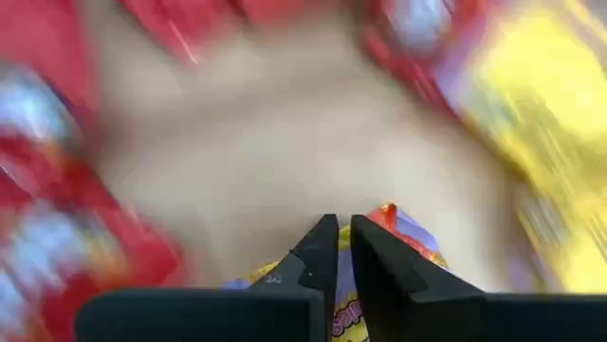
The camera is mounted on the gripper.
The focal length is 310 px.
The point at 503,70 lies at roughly 0.126 m from the camera.
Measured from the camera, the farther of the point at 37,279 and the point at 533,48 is the point at 533,48.
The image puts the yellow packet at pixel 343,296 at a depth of 0.100 m.
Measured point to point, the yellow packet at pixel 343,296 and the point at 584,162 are 0.114 m apart.
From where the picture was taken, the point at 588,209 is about 0.125 m away.
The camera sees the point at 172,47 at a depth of 0.115 m.
